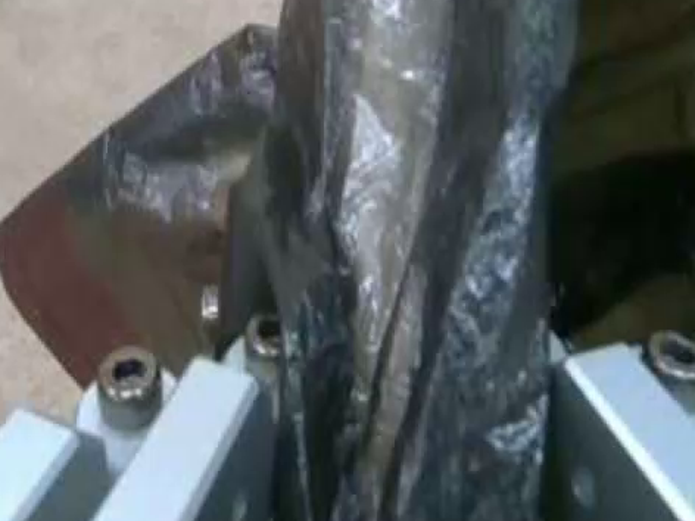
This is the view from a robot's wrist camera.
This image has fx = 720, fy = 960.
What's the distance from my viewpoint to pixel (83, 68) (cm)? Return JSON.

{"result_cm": 69.1}

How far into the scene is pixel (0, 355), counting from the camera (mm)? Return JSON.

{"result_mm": 496}

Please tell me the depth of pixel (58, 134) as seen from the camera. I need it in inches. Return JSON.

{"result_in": 24.8}

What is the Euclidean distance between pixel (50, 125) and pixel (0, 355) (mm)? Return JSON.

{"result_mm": 202}

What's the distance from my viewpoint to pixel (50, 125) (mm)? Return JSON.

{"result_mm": 635}

